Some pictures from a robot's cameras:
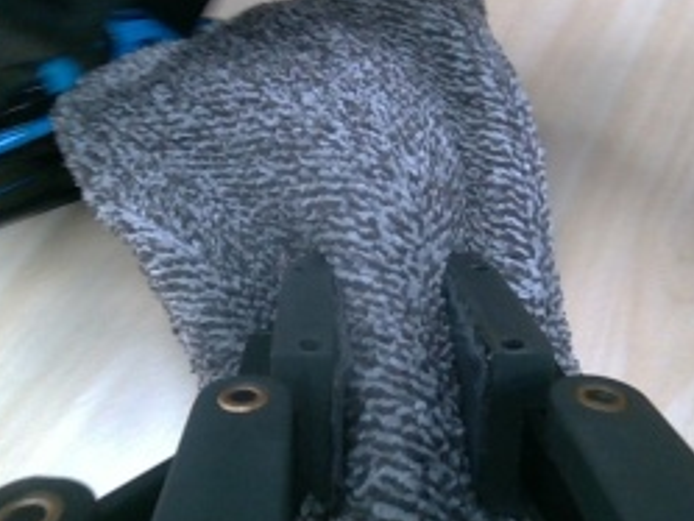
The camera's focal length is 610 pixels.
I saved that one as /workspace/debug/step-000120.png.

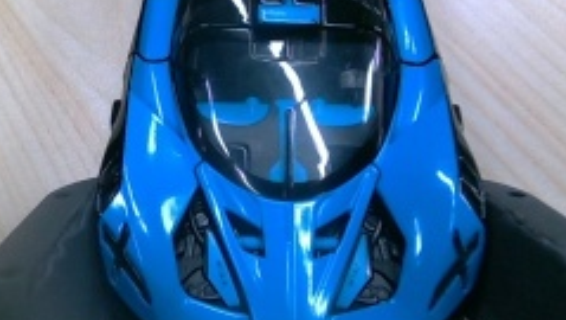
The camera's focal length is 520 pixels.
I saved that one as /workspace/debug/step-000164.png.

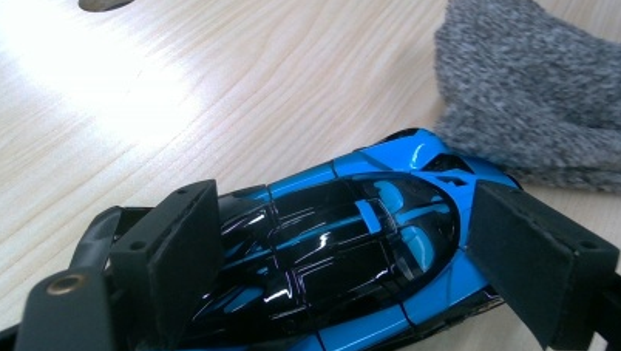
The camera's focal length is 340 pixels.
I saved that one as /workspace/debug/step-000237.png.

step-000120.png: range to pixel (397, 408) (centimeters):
7.9
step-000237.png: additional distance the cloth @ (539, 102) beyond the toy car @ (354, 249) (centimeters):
3.8
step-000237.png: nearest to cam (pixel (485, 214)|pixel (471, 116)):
pixel (485, 214)
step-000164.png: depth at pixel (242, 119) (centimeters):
7.8
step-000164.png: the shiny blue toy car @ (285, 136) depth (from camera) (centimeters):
7.7
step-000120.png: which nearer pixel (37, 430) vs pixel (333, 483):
pixel (333, 483)
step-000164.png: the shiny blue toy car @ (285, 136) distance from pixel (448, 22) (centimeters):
9.1
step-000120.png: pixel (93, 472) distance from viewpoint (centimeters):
13.6
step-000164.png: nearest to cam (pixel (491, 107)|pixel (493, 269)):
pixel (493, 269)
